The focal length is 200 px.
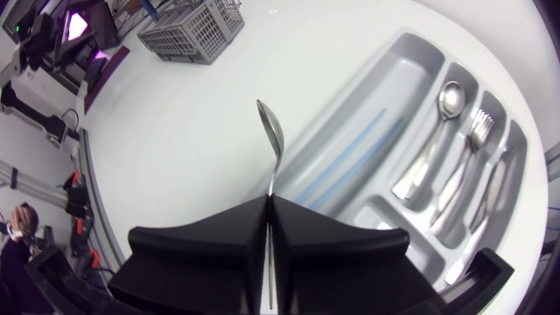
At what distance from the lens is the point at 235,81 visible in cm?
32.9

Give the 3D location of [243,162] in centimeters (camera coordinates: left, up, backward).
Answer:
(3.8, -2.0, -26.7)

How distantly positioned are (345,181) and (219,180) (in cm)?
16.5

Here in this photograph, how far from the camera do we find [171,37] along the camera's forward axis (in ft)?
1.00

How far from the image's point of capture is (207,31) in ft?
1.06

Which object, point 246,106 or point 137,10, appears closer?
point 246,106

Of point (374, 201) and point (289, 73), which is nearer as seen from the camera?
point (374, 201)

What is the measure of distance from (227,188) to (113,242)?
301mm

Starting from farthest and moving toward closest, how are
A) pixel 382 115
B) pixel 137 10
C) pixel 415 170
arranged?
pixel 137 10
pixel 382 115
pixel 415 170

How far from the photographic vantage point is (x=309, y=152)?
0.732ft

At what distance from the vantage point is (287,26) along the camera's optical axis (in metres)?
0.35

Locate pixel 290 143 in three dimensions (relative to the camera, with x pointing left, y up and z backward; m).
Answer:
(-0.025, 0.005, -0.257)

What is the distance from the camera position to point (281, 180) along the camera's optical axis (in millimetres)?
220

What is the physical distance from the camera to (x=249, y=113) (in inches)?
11.57

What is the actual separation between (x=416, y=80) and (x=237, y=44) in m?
0.34

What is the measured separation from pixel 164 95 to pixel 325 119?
13.79 inches

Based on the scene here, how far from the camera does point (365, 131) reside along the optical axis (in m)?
0.23

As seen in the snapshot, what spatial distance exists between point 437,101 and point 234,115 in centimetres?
31.1

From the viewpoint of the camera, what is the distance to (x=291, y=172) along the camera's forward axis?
22.5cm

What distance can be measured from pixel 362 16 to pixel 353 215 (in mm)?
387

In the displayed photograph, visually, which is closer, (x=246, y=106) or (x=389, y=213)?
(x=389, y=213)

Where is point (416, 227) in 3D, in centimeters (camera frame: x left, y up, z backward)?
(-13.6, -7.5, -13.9)

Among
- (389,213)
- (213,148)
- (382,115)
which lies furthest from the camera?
(213,148)
